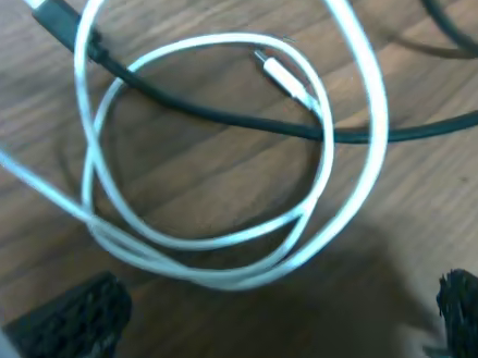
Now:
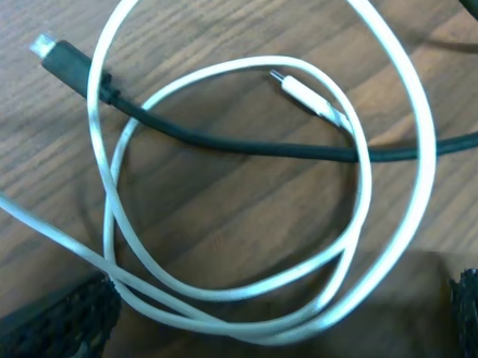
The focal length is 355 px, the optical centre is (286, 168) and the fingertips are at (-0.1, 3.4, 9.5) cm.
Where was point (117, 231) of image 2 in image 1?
[96, 183]
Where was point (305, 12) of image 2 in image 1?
out of view
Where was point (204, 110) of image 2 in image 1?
[188, 78]
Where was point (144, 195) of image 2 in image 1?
[125, 151]
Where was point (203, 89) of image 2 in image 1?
[188, 58]
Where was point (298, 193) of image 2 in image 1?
[269, 163]
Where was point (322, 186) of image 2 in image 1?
[291, 160]
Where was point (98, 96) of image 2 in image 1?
[87, 54]
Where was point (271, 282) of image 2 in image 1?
[236, 237]
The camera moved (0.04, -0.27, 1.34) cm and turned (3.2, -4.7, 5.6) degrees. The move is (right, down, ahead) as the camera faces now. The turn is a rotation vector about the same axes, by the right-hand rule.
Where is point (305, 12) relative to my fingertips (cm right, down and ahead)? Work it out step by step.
In image 1: out of view, so can't triangulate
Depth by eye ~ 15.1 cm
Right of the camera = (x - centre x) * depth / focal length = (305 - 286) * 15.1 / 355 = 0.8 cm
Down from the camera = (y - centre y) * depth / focal length = (12 - 168) * 15.1 / 355 = -6.6 cm
From the fingertips = (right, down, depth) - fingertips = (0.8, -6.6, 15.1) - (-0.1, 3.4, 9.5) = (0.9, -10.0, 5.6) cm
Between the fingers? no
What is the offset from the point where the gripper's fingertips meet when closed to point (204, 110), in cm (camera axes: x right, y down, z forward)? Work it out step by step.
In image 1: (188, 78)
Lens distortion: small
Corrected for the turn = (188, 78) rotated by (-3.2, 4.7, -5.6) degrees = (213, 109)
Disparity in x = 213 - 204 = 9 px, too small to triangulate
Depth by eye ~ 13.3 cm
Right of the camera = (x - centre x) * depth / focal length = (204 - 286) * 13.3 / 355 = -3.1 cm
Down from the camera = (y - centre y) * depth / focal length = (110 - 168) * 13.3 / 355 = -2.2 cm
From the fingertips = (right, down, depth) - fingertips = (-3.1, -2.2, 13.3) - (-0.1, 3.4, 9.5) = (-3.0, -5.6, 3.8) cm
Between the fingers? no
